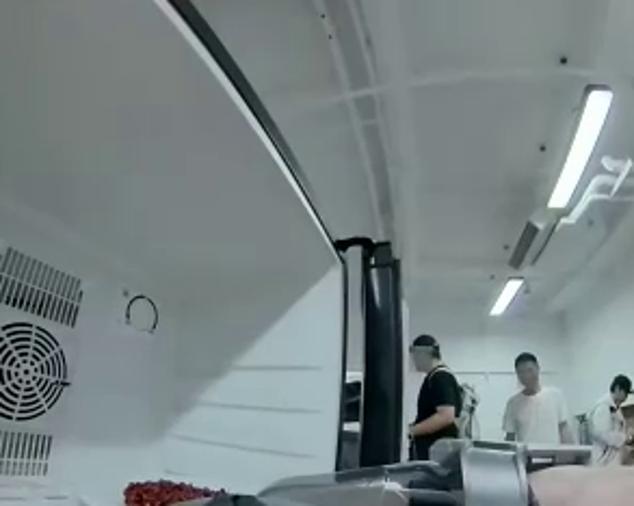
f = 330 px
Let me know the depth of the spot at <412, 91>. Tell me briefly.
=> The depth of the spot at <412, 91> is 2384 millimetres.
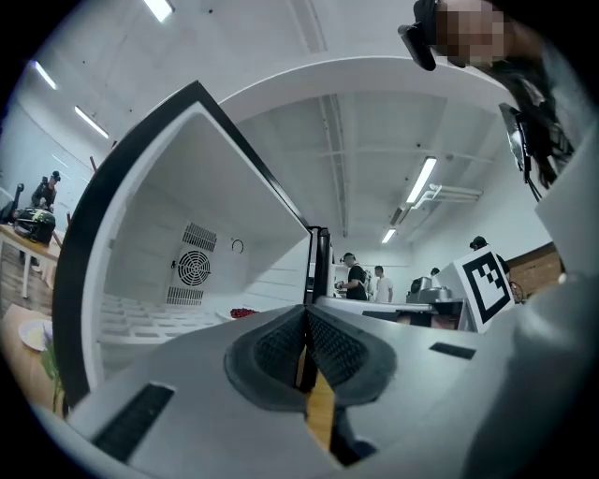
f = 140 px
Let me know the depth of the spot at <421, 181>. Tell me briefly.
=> The depth of the spot at <421, 181> is 1773 millimetres.
